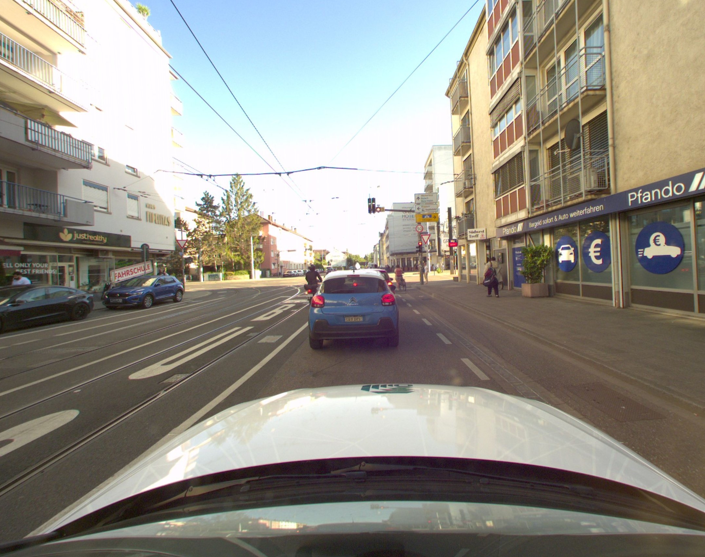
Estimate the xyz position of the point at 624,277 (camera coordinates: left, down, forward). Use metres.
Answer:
(-7.01, -0.02, 7.46)

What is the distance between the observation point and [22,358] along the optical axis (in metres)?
6.76

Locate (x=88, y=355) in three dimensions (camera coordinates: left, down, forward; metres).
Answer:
(5.02, 1.44, 6.69)

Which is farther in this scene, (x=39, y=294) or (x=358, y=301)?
(x=39, y=294)

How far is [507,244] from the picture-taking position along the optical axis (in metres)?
14.0

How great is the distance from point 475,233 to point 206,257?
179ft

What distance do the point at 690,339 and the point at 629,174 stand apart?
456 centimetres

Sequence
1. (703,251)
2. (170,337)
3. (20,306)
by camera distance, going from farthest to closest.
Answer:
1. (20,306)
2. (170,337)
3. (703,251)

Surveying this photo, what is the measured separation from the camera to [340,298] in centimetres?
579

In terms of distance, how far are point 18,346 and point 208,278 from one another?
55.1 m

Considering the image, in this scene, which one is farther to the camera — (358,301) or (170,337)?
(170,337)

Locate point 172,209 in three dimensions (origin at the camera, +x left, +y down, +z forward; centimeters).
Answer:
(1352, -523, 2544)

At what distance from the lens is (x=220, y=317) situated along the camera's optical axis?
35.7ft

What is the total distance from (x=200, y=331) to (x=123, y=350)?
190 centimetres

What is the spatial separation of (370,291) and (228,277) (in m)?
59.3

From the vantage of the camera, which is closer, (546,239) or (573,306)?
(573,306)

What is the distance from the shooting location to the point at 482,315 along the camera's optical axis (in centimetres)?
873

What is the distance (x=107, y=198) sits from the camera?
19521mm

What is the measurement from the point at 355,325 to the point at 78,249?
20.2 metres

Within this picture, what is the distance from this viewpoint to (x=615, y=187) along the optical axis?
24.6 ft

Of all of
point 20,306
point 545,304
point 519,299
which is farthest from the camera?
point 20,306

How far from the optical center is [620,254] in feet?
24.6

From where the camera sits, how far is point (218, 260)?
6048cm
